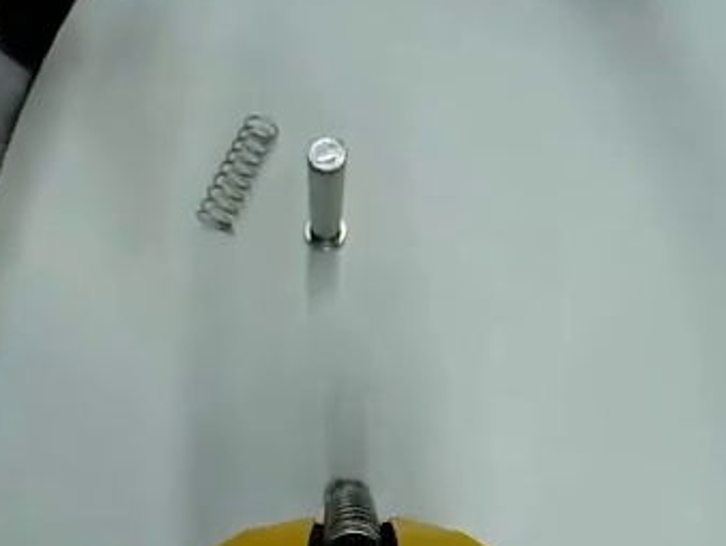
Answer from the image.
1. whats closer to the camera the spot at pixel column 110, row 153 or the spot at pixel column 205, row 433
spot at pixel column 205, row 433
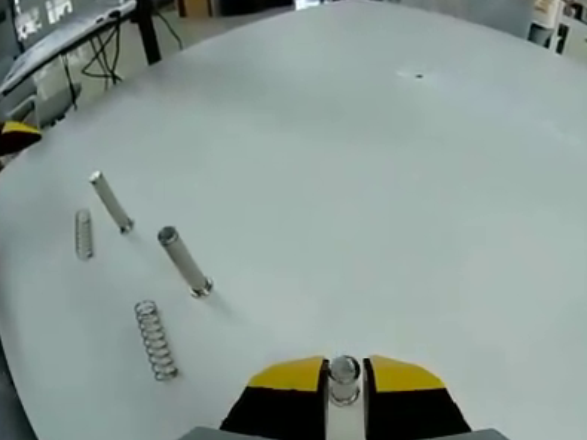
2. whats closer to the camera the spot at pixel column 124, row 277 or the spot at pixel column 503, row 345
spot at pixel column 503, row 345
